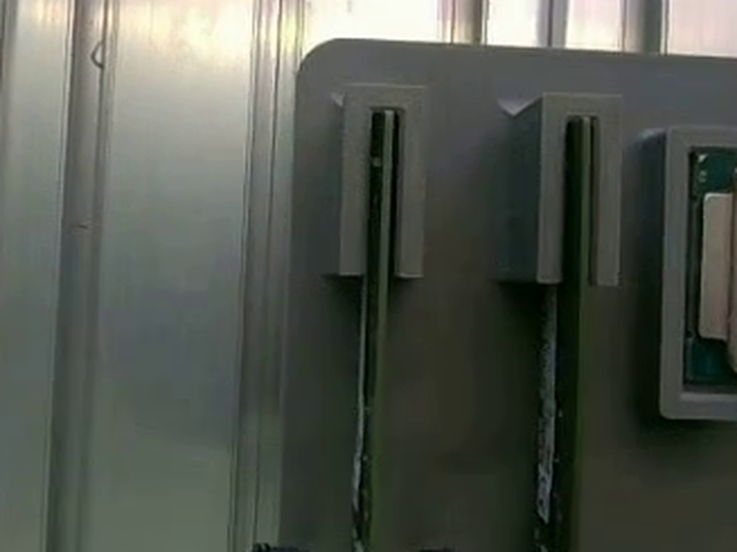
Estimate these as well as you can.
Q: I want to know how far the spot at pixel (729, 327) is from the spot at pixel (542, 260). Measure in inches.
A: 1.7 in
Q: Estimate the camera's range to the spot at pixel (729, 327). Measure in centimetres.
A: 17.8 cm
